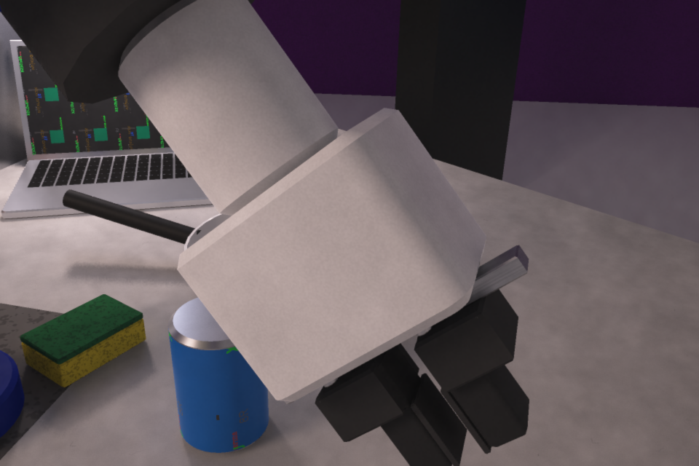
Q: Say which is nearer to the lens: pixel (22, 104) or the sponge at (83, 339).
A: the sponge at (83, 339)
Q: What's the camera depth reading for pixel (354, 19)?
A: around 368.2 cm
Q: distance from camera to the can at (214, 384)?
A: around 50.5 cm
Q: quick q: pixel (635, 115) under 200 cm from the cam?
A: nope
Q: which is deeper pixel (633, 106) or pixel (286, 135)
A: pixel (633, 106)
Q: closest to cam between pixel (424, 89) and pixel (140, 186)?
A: pixel (140, 186)
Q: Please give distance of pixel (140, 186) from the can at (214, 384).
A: around 56.1 cm
